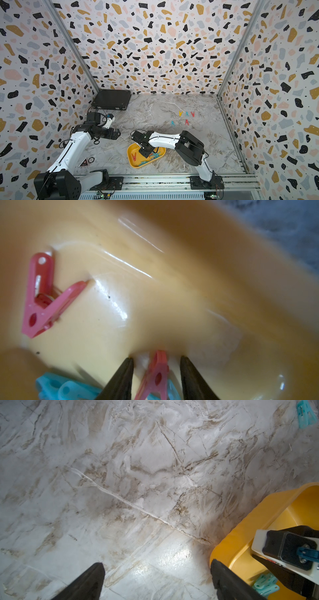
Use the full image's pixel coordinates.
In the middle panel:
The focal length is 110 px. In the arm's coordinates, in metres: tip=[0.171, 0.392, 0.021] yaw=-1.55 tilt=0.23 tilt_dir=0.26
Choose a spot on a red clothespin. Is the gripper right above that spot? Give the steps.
Red clothespin: pixel (158, 376)
Where the gripper would land: (158, 363)
Gap right in the picture ≈ 0.001 m
Gap up in the picture ≈ -0.002 m
Picture right, in the arm's axes = (cos(yaw), sin(yaw)) = (cos(-1.55), sin(-1.55)) = (0.021, -1.000)
Picture up, in the arm's axes = (-sin(yaw), cos(yaw)) = (1.000, 0.021)
Move = gap right × picture right + gap up × picture up = 0.001 × (0.021, -1.000) + (-0.002) × (1.000, 0.021) = (-0.002, -0.001) m
Target = tip + move = (0.171, 0.392) + (-0.002, -0.001) = (0.169, 0.391) m
Distance to move = √((-0.002)² + (-0.001)²) = 0.002 m
Lined up (within 0.02 m)? 0.002 < 0.02, so yes
